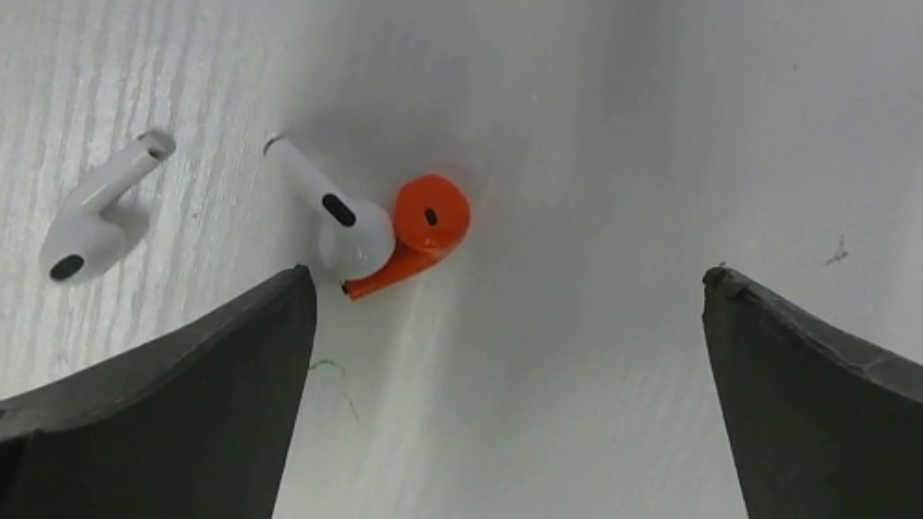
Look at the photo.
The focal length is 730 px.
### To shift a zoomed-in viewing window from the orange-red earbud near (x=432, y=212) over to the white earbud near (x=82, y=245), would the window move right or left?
left

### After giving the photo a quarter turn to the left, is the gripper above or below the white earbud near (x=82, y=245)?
above

